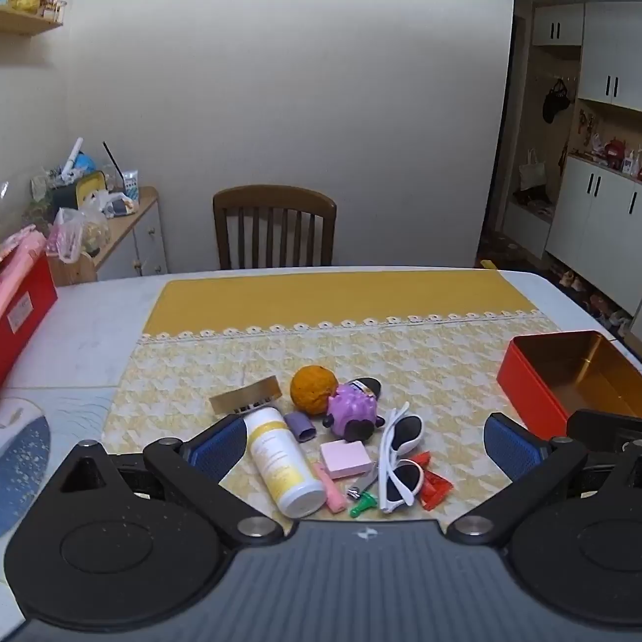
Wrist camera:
More than 2 cm wide: is that true of the purple toy at (351, 418)?
Options: No | Yes
Yes
the pink block at (343, 460), width
Options: 3.0 cm | 4.4 cm | 2.1 cm
4.4 cm
Do you think the white bottle at (296, 489) or the purple toy at (351, 418) is closer to the camera?
Options: the white bottle | the purple toy
the white bottle
